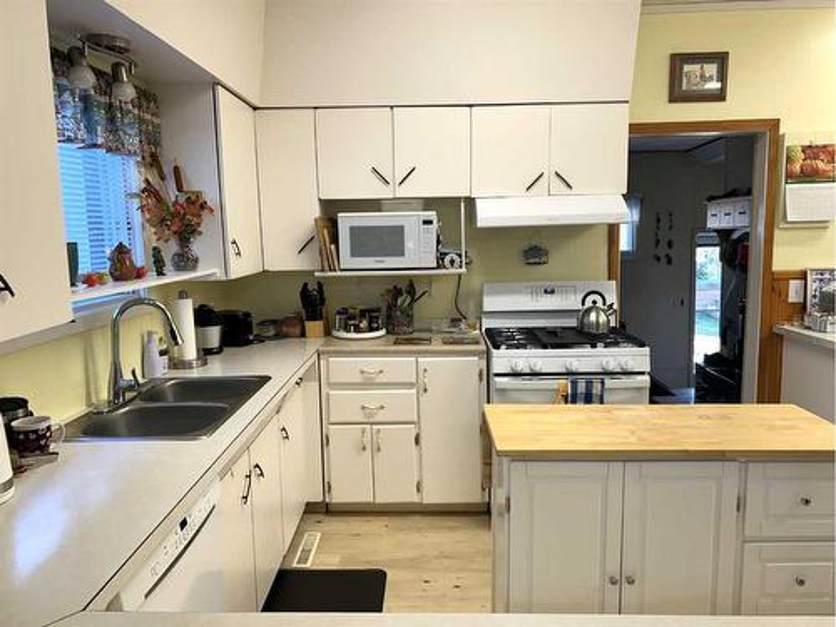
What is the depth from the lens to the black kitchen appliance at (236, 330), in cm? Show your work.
Opposite edges: (236, 309), (236, 346)
Physical span across the view ≈ 19.5 cm
Apparent span = 346 - 309 = 37 px
Focal length ≈ 610 px
Depth = focal length * physical span / apparent span = 610 * 19.5 / 37 = 321.5 cm
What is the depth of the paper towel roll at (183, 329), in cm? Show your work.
Opposite edges: (182, 298), (187, 360)
Physical span across the view ≈ 27.8 cm
Apparent span = sqrt((187 - 182)^2 + (360 - 298)^2) = 62 px
Depth = focal length * physical span / apparent span = 610 * 27.8 / 62 = 273.5 cm
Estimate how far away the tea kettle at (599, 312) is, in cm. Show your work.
Opposite edges: (596, 289), (596, 334)
Physical span across the view ≈ 23.8 cm
Apparent span = 334 - 289 = 45 px
Depth = focal length * physical span / apparent span = 610 * 23.8 / 45 = 322.6 cm
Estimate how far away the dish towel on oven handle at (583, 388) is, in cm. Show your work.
Opposite edges: (567, 390), (604, 390)
Physical span across the view ≈ 17.9 cm
Apparent span = 604 - 567 = 37 px
Depth = focal length * physical span / apparent span = 610 * 17.9 / 37 = 295.1 cm
